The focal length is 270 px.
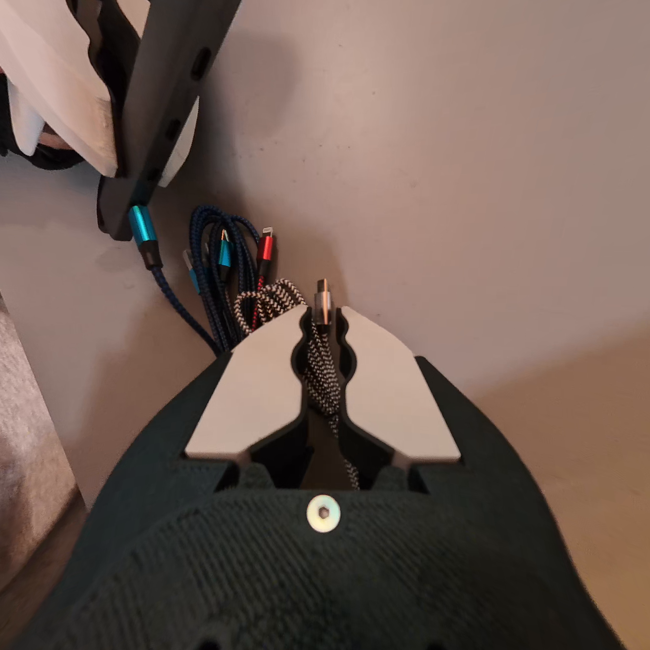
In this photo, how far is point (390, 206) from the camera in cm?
14.7

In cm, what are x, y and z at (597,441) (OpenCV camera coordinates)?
(12.8, 5.5, 12.8)

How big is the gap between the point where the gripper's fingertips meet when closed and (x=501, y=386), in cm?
9.7

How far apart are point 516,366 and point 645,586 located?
0.365ft

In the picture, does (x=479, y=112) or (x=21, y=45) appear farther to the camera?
(x=479, y=112)

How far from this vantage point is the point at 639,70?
125mm

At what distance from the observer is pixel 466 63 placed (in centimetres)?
14.0

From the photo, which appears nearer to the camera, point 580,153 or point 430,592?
point 430,592

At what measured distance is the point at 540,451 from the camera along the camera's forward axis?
0.13m

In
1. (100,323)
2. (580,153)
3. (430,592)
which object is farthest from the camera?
(100,323)

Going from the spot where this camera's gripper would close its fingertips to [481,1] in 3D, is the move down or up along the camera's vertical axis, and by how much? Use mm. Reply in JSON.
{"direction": "up", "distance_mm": 157}

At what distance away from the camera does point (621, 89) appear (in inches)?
4.98

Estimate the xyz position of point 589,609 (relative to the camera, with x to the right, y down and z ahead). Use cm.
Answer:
(4.2, 4.5, 4.3)

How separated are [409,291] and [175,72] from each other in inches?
4.79

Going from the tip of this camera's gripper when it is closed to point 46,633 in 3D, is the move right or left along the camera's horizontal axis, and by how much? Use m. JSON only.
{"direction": "left", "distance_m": 0.041}

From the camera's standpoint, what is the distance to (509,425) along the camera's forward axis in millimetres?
136

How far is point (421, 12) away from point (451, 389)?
0.19 meters

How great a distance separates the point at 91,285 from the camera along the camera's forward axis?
0.601 feet

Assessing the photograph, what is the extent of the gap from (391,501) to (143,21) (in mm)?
191

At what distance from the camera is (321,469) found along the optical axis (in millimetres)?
154

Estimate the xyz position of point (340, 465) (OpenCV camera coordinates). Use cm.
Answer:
(0.8, 7.8, 15.2)

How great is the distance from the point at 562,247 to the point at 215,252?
0.18m

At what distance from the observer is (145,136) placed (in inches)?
3.36

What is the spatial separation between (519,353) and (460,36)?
16.4 cm

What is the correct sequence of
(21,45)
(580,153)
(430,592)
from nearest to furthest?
(430,592) < (21,45) < (580,153)

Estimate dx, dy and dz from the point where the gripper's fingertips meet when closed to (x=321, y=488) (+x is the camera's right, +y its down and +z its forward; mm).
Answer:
(-2, 99, 8)

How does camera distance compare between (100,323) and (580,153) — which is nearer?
(580,153)
